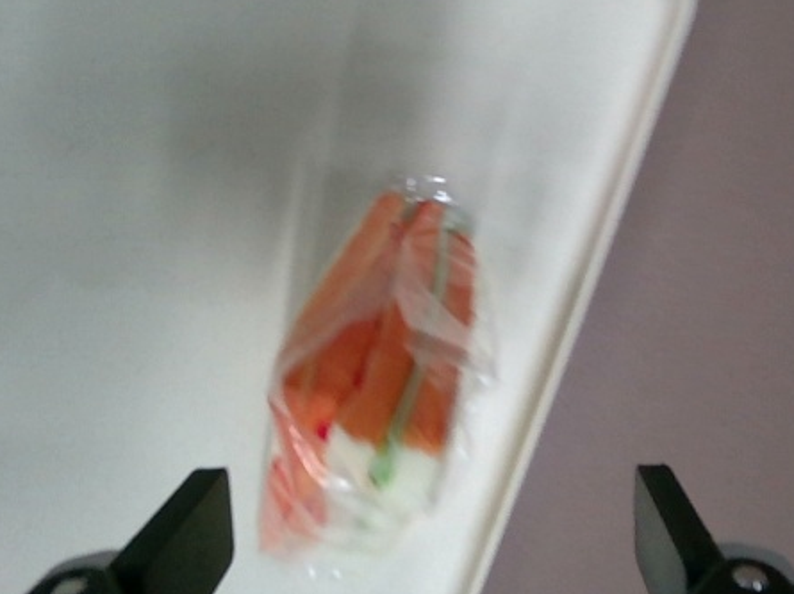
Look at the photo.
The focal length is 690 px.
[request] Is the cream tray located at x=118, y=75 inside 40 centimetres of the manipulator's finger tips?
(1) No
(2) Yes
[reply] 2
[request] fingertips to the sandwich, forward component along the gripper's axis only?
(1) 2.3 centimetres
(2) 3.9 centimetres
[reply] 2
[request] If the end effector should aim straight at the sandwich, what in-plane move is needed?
[reply] 1.8 centimetres left; 0.9 centimetres up
